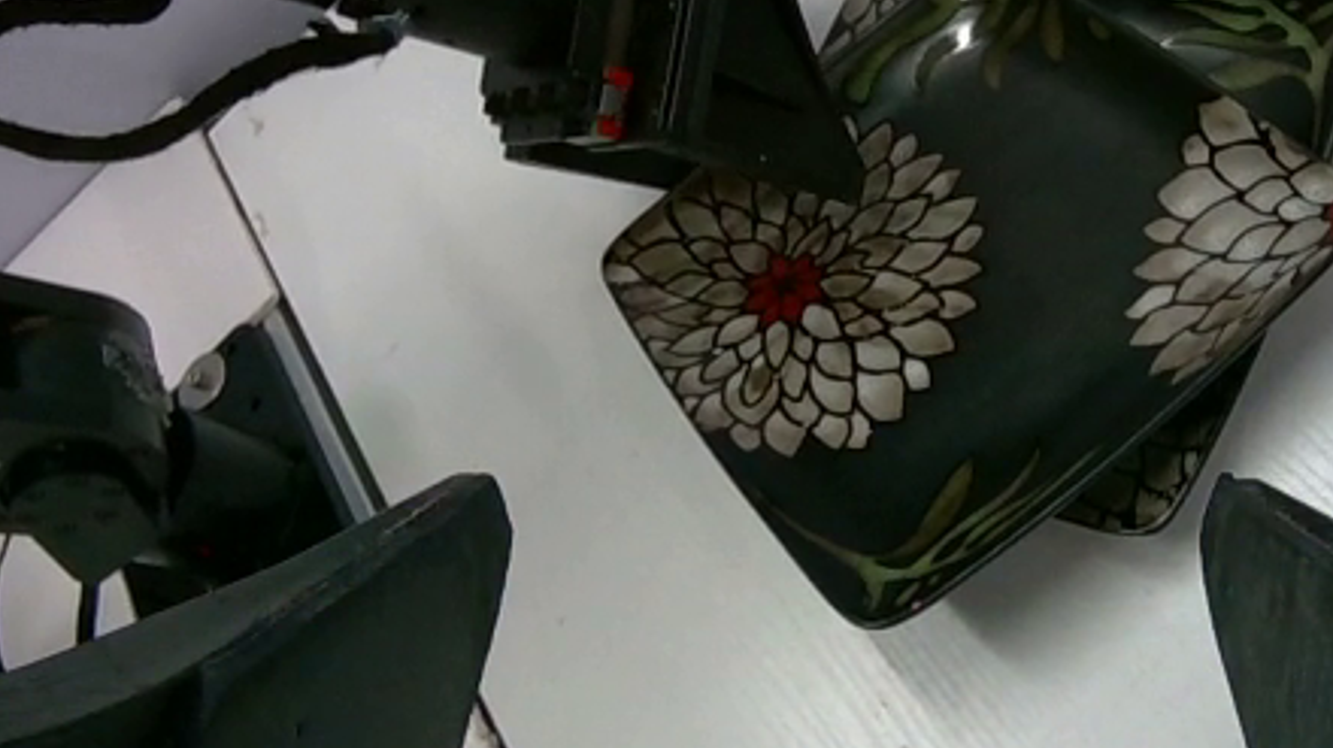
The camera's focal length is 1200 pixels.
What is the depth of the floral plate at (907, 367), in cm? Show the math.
Real size ≈ 19.0 cm
Edge pixels: (724, 465), (1192, 76)
Apparent size = √((1192 − 724)² + (465 − 76)²) = 609 px
Depth = focal length × real size / apparent size = 1200 × 19.0 / 609 = 37.4 cm
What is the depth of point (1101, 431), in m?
0.330
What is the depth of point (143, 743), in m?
0.076
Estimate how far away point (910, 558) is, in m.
0.333
